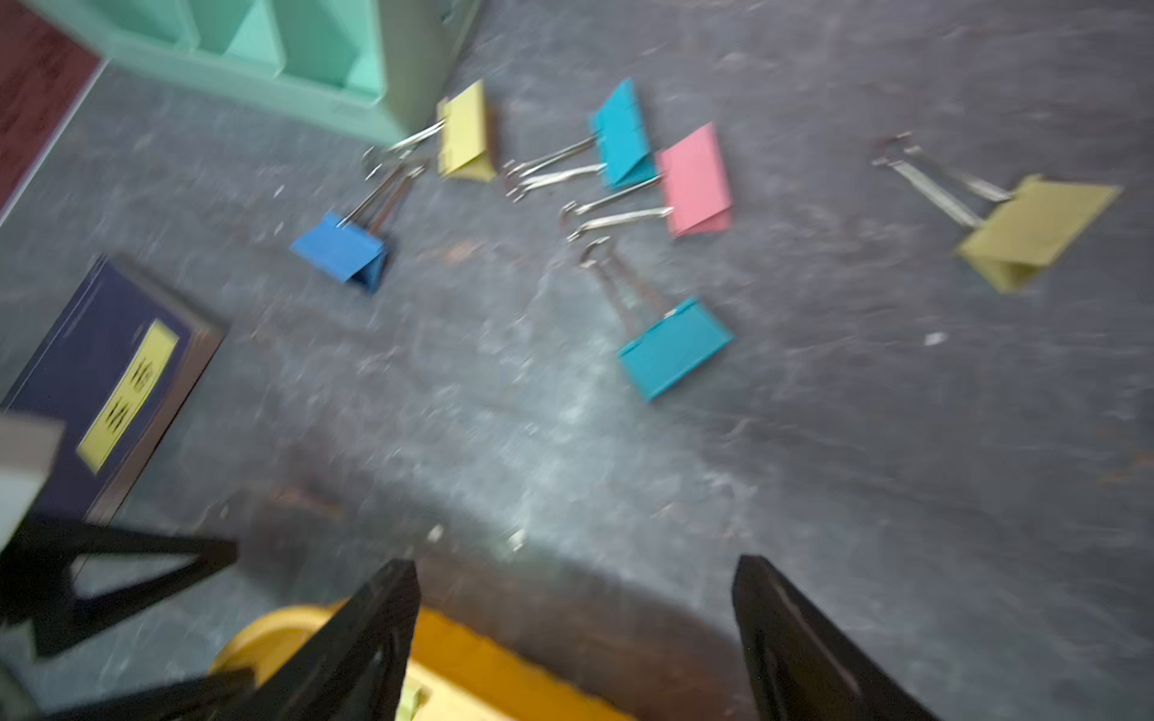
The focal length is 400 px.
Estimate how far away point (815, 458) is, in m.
0.208
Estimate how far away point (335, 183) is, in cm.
29.9
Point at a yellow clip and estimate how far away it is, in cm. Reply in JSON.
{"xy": [466, 161], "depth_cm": 25.8}
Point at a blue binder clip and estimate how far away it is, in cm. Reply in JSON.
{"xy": [663, 354], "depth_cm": 21.3}
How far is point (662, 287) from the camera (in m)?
0.238
